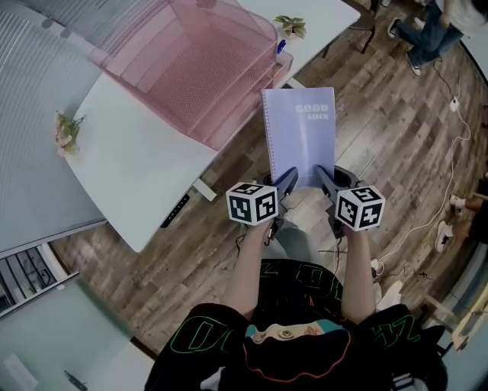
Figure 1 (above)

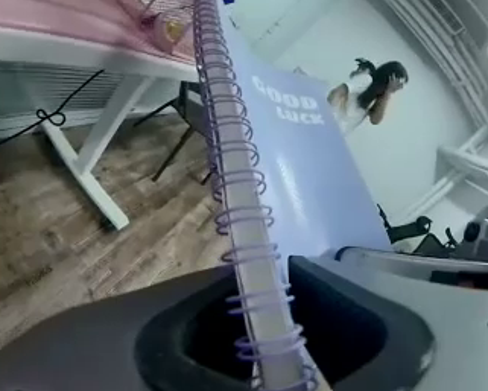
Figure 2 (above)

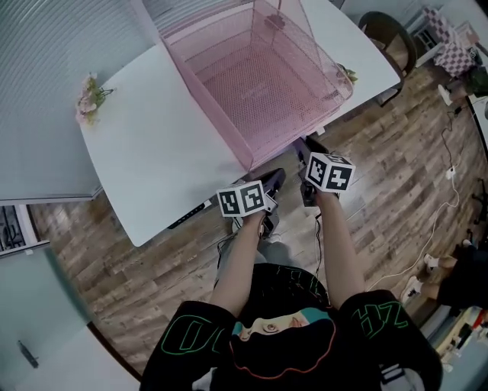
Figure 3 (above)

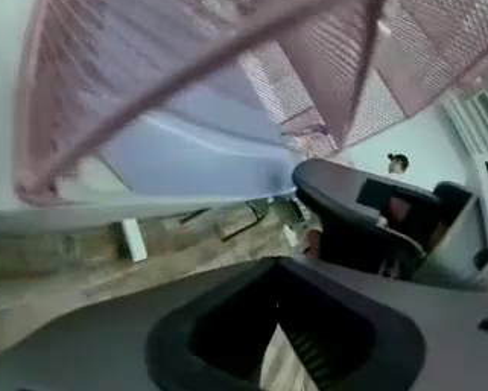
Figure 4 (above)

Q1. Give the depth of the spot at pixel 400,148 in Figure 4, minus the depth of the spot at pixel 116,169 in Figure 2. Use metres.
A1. 1.62 m

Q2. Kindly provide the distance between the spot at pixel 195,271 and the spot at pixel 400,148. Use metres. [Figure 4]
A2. 3.02 m

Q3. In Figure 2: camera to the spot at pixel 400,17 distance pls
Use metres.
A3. 1.99 m

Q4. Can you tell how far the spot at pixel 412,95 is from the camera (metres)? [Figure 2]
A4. 2.54 m

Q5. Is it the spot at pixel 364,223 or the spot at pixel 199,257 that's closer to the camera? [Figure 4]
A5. the spot at pixel 364,223

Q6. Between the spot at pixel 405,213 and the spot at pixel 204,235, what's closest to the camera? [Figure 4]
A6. the spot at pixel 405,213

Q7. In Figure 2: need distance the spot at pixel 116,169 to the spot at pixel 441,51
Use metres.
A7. 3.63 m

